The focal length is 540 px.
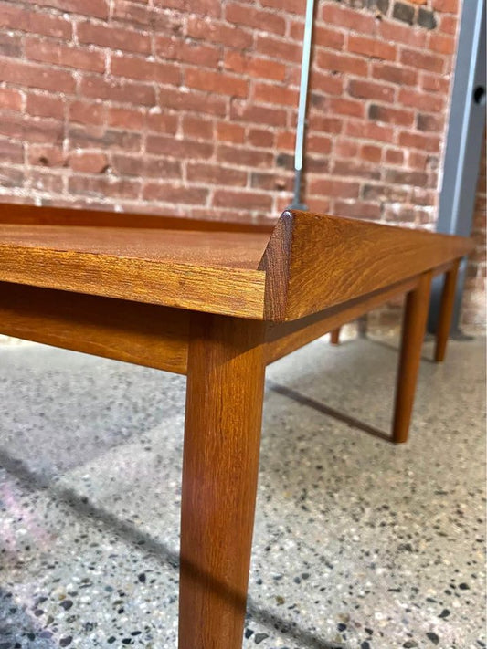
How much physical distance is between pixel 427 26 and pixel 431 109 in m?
0.33

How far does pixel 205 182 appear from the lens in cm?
200

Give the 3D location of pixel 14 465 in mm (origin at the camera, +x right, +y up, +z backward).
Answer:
(-477, -293, -1113)

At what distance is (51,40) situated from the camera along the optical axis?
1.70 m

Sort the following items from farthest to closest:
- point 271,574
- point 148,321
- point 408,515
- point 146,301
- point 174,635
point 408,515
point 271,574
point 174,635
point 148,321
point 146,301

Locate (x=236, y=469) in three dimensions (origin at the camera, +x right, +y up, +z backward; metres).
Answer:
(-0.01, -0.13, -0.49)

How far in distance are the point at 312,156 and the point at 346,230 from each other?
5.78ft

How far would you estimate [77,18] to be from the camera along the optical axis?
172 centimetres

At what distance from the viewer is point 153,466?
115 centimetres

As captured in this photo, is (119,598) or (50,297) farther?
(119,598)

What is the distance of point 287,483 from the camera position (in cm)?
112

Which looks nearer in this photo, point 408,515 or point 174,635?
point 174,635

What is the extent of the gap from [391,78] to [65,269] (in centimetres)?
217

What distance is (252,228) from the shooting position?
1.75 metres

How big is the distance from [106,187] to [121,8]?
1.89 feet

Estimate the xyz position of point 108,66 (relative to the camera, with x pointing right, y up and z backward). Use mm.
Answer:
(-449, 859, -1778)

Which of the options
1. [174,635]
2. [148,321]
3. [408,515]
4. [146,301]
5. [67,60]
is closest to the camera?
[146,301]

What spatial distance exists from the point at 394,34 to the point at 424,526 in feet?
6.49

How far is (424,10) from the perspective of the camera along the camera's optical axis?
87.4 inches

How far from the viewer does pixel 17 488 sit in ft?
3.38

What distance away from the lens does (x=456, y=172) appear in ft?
7.84

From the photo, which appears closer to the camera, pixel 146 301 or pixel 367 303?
pixel 146 301

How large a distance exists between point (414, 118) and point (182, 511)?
2224 mm
